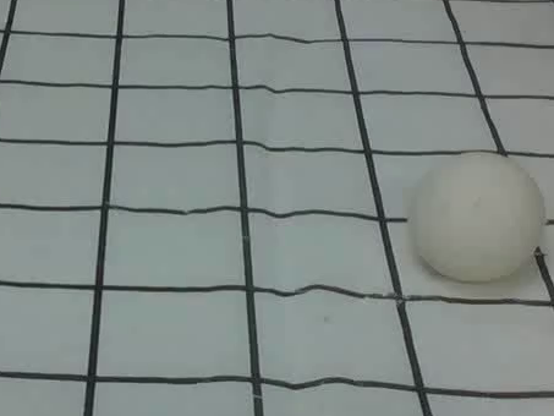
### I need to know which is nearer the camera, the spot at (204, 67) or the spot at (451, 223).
the spot at (451, 223)

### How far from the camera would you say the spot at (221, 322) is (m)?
about 0.334m

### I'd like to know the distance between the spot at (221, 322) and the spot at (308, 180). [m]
about 0.079m

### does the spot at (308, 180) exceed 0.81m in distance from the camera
no

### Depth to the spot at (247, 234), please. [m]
about 0.367m

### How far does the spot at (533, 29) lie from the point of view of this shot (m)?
about 0.490m

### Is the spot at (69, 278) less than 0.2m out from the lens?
no

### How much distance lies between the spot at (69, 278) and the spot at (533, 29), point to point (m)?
about 0.246m

